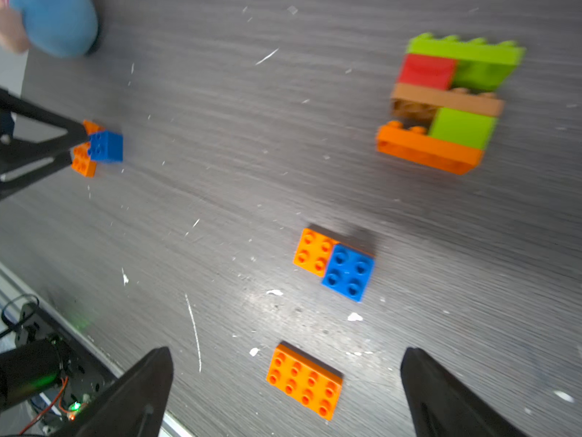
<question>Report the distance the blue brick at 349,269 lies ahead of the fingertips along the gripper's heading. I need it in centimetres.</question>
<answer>Around 8.5 centimetres forward.</answer>
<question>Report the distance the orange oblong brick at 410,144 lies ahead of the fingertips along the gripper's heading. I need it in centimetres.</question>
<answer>Around 10.7 centimetres forward.</answer>
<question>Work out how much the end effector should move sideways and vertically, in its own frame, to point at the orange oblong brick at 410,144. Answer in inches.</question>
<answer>Go 3.0 inches right and 2.2 inches up.</answer>
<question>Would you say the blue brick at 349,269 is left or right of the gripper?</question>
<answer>From what I can see, right.</answer>
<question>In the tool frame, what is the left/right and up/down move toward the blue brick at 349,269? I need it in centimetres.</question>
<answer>You'd move 4.0 centimetres right and 2.4 centimetres down.</answer>
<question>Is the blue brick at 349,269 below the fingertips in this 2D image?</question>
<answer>No.</answer>
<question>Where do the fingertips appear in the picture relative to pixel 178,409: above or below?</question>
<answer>The fingertips appear above pixel 178,409 in the picture.</answer>
